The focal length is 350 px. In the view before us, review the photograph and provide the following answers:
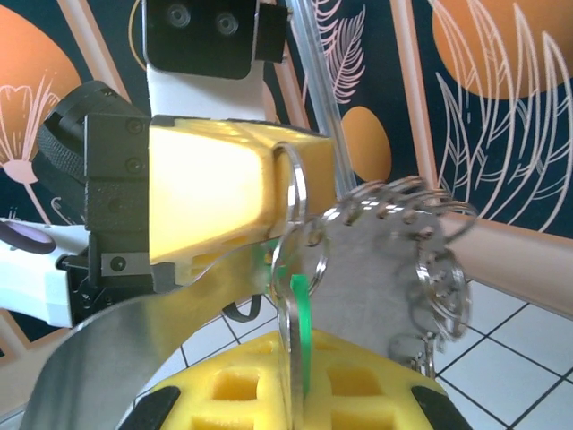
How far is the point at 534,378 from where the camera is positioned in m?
0.43

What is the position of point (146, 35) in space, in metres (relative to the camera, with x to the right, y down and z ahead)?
(-0.051, -0.067, 0.129)

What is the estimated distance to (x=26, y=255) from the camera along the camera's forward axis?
0.23 m

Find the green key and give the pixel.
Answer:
(303,309)

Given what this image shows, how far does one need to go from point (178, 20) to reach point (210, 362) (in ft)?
0.40

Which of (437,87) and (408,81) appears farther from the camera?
(408,81)

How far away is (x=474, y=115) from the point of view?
1.716 ft

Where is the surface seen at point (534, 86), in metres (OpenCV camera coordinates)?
(0.310, -0.165, 0.437)

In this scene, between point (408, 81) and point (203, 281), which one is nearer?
point (203, 281)

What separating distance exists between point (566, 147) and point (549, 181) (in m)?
0.05

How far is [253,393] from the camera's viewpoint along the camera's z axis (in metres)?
0.07

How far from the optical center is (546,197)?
1.577 feet

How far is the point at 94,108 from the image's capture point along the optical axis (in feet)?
0.65

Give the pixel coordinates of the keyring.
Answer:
[291, 192]

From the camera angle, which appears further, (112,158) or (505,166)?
(505,166)

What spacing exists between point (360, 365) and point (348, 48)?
73.6 cm

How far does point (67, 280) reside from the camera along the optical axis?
222 millimetres

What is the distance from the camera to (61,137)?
189mm

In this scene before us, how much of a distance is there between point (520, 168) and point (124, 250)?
54.0cm
